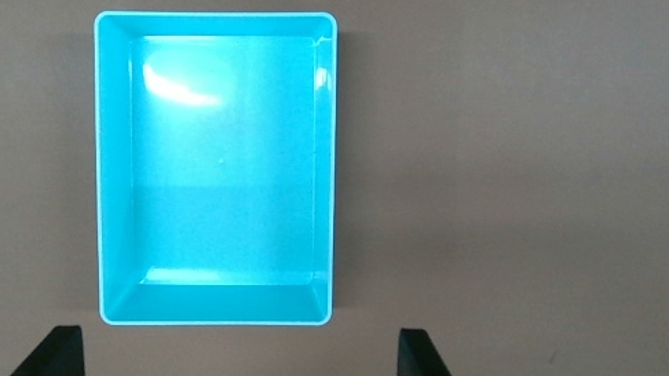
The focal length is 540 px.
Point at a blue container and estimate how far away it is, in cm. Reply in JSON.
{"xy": [216, 102], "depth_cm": 63.5}
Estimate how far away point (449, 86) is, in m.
0.64
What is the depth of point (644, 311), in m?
0.67
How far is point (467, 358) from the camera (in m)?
0.67
